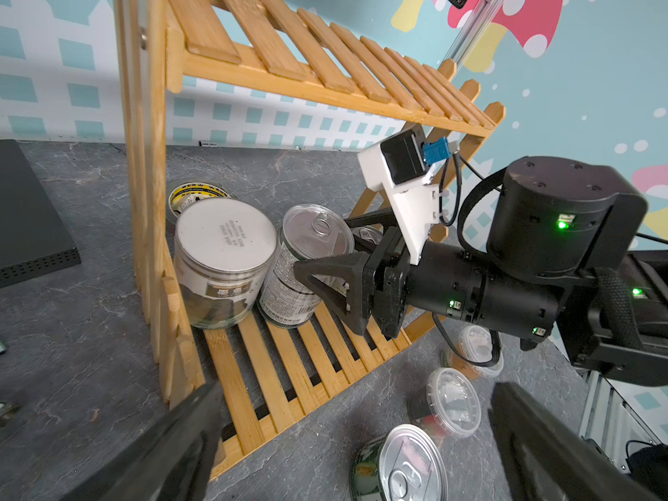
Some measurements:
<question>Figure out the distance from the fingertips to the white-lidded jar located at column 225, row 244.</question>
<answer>19.0 centimetres</answer>
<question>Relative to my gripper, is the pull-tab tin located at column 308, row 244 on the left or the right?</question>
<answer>Left</answer>
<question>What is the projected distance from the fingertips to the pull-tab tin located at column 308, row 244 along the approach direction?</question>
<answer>17.6 centimetres</answer>
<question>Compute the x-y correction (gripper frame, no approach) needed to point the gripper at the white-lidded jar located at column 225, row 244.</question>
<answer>Left: 11.0 centimetres and down: 2.2 centimetres</answer>
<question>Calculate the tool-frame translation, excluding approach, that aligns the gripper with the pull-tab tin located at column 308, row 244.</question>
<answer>Left: 4.3 centimetres and down: 3.3 centimetres</answer>
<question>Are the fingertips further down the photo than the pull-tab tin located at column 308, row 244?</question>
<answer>Yes</answer>
